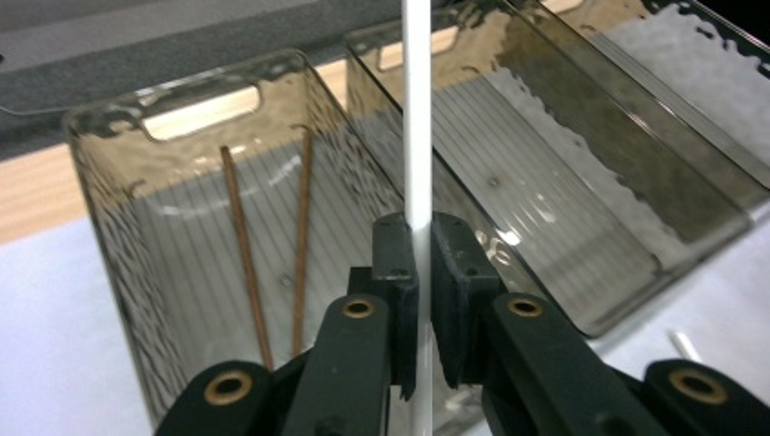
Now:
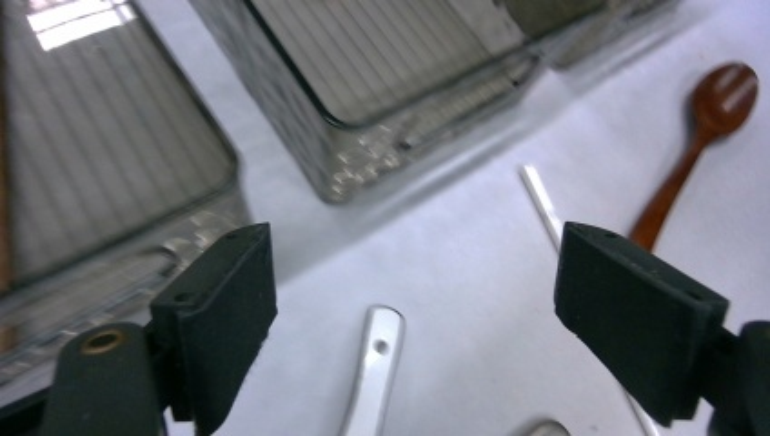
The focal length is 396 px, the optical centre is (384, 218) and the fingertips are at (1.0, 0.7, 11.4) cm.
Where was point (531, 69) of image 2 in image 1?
[686, 266]
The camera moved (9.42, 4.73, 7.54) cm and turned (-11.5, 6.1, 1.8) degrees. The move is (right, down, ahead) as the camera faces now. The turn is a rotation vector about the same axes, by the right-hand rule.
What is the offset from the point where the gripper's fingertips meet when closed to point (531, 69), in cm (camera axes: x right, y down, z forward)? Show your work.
In image 1: (686, 266)
Lens distortion: small
With the camera's turn undone = (686, 266) rotated by (11.5, -6.1, -1.8) degrees = (624, 177)
Shift in y = 177 - 69 = 108 px
Pixels from centre = 177 - 218 = -41 px
Depth = (focal length * move down - pixels from centre * move ahead) / shift = (396 * 4.73 - (-41) * 7.54) / 108 = (1873.08 - (-309.14)) / 108 = 2182.22 / 108 = 20.2 cm
Right of the camera = (x - centre x) * depth / focal length = (531 - 384) * 20.2 / 396 = 7.5 cm
Down from the camera = (y - centre y) * depth / focal length = (69 - 218) * 20.2 / 396 = -7.6 cm
Offset = (right, down, depth) - fingertips = (7.5, -7.6, 20.2) - (1.0, 0.7, 11.4) = (6.5, -8.3, 8.8) cm
If I closed now, would that point be between the fingertips? no
